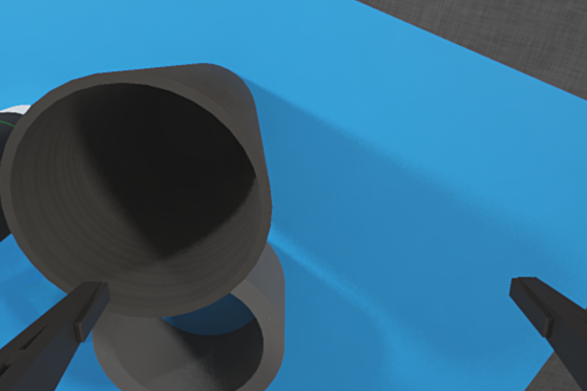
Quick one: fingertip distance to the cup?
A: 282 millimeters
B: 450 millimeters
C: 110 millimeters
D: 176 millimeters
C
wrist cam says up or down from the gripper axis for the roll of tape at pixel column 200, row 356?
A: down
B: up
A
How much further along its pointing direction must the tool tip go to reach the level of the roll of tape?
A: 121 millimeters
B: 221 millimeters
A
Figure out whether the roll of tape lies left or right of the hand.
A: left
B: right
A
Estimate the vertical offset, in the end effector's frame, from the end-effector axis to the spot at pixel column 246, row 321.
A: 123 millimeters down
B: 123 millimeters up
A
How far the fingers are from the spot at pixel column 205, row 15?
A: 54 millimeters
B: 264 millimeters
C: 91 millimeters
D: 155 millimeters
D
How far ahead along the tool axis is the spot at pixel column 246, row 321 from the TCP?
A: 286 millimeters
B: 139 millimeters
B
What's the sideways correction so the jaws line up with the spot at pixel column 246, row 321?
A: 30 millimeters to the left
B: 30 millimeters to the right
A
